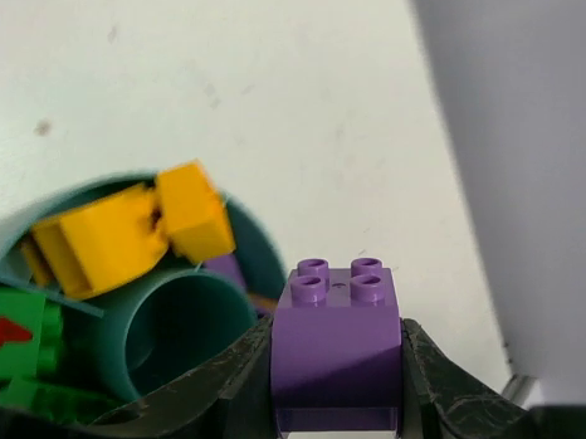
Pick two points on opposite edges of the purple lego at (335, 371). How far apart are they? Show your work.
Physical size ~ 4.8 cm
Endpoints: (333, 270), (337, 430)
Size in pixels = sqrt((337 - 333)**2 + (430 - 270)**2) = 160 px
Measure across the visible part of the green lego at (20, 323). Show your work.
Physical size ~ 3.1 cm
Endpoints: (12, 377), (26, 292)
Size in pixels = sqrt((26 - 12)**2 + (377 - 292)**2) = 86 px
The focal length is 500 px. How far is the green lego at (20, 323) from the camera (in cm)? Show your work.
Distance from the camera = focal length * physical size / size in pixels = 500 * 3.1 / 86 = 18.0 cm
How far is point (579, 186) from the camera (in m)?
0.561
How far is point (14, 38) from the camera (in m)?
0.256
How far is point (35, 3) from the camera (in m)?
0.263
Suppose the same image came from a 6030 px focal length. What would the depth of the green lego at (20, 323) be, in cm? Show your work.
Distance from the camera = focal length * physical size / size in pixels = 6030 * 3.1 / 86 = 217.4 cm
